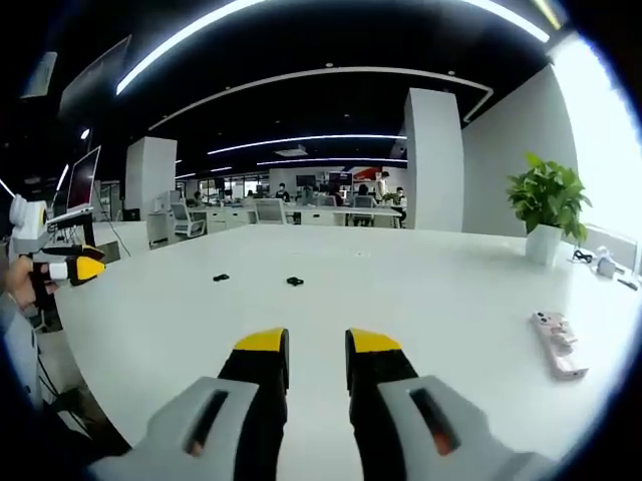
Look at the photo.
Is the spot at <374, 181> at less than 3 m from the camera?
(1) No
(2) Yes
(1)
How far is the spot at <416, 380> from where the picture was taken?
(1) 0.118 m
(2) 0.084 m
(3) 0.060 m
(3)
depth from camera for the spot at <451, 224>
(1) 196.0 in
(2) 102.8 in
(2)
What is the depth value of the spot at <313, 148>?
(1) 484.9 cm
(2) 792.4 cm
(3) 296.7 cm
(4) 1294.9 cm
(1)
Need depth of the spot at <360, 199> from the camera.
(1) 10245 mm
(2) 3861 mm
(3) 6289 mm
(2)
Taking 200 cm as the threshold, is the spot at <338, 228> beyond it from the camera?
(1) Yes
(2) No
(2)
